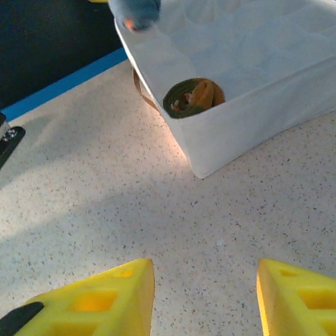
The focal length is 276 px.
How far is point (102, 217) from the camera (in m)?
0.37
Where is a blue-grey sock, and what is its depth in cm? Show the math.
Location: (134, 11)
Edge pixels: (113, 15), (158, 15)
Apparent size = 158 - 113 = 45 px
Actual size: about 4.5 cm
Distance = focal length * actual size / apparent size = 276 * 4.5 / 45 = 27.6 cm
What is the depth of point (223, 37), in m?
0.46
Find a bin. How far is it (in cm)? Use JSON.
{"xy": [285, 105], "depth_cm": 36.1}
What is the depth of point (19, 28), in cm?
52.9
